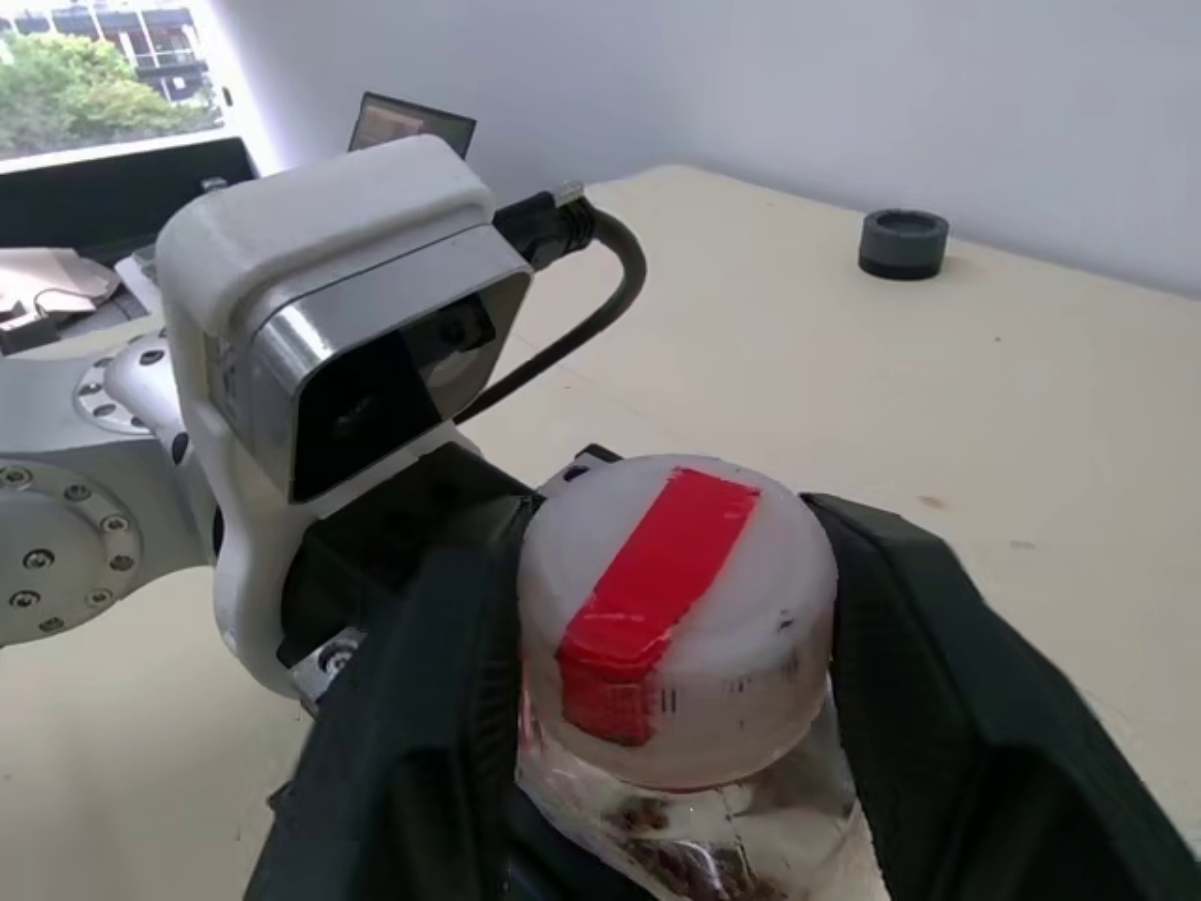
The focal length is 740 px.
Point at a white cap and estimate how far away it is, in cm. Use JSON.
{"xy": [715, 699], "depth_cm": 7.6}
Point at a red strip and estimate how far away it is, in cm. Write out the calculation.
Position in the image: (672, 554)
Edges: (586, 731), (703, 473)
Size in pixels = sqrt((703 - 586)^2 + (731 - 473)^2) = 283 px
Real size: about 3.4 cm
Distance = focal length * real size / size in pixels = 740 * 3.4 / 283 = 8.9 cm
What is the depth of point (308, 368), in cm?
9.2
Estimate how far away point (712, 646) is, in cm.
7.6
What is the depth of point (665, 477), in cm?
9.4
